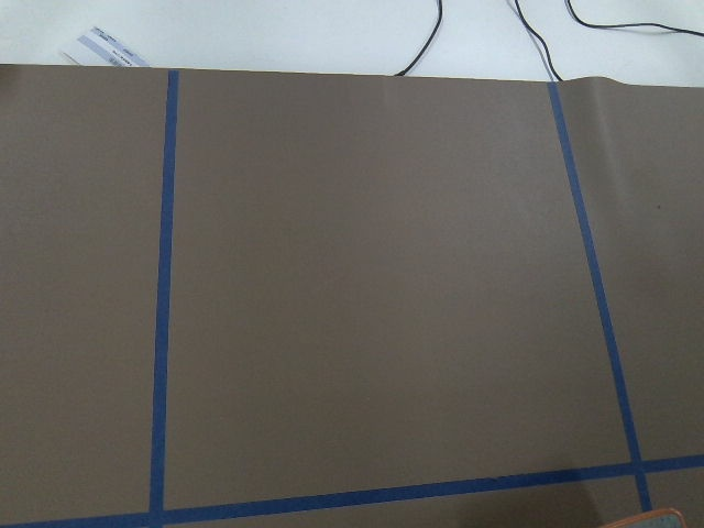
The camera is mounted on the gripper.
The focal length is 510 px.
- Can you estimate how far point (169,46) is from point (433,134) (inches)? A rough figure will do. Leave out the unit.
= 14
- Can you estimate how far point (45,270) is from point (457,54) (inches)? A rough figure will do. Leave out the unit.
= 22
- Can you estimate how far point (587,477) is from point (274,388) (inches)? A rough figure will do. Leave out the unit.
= 11
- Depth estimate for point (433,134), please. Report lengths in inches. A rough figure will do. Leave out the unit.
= 20
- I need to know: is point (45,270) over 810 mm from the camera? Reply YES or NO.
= NO.
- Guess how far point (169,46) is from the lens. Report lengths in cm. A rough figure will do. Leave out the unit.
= 62
